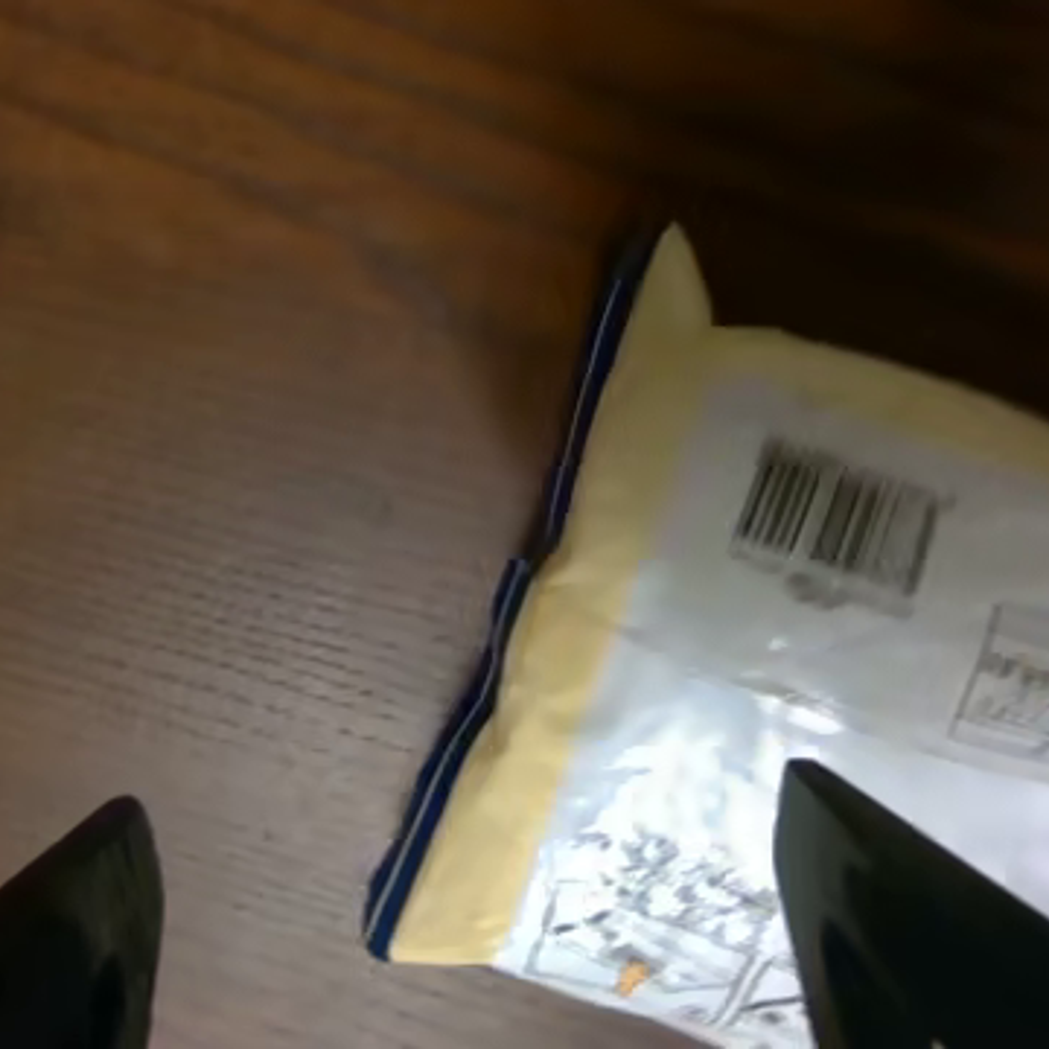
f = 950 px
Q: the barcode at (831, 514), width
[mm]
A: roughly 15 mm
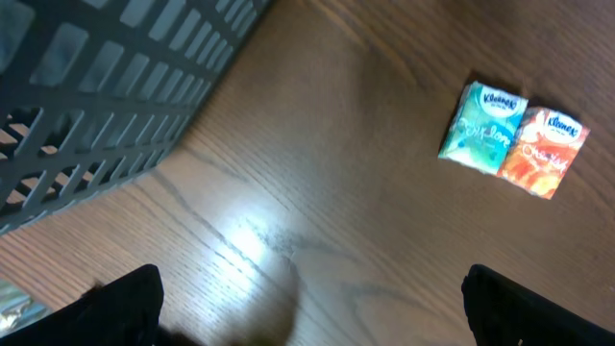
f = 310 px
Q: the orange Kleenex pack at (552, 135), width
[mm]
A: roughly 54 mm
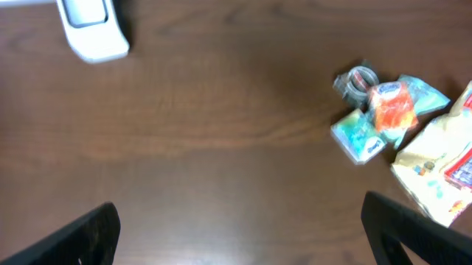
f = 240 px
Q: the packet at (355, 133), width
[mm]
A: roughly 59 mm
